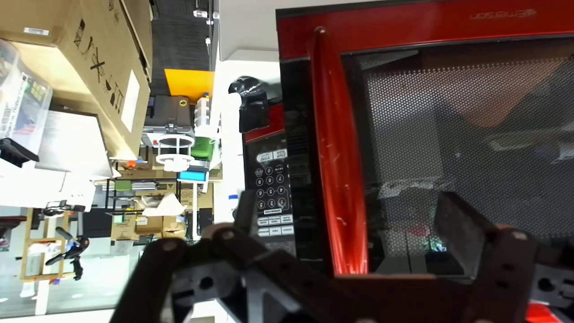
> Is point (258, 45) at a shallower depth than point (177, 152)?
Yes.
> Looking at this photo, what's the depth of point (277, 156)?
44.9 centimetres.
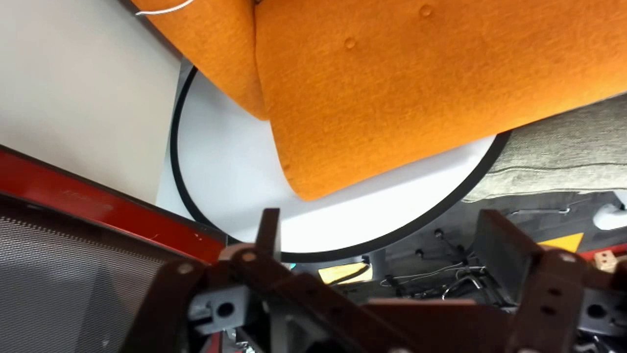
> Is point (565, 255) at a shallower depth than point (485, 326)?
No.
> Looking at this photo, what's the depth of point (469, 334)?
8.5 centimetres.
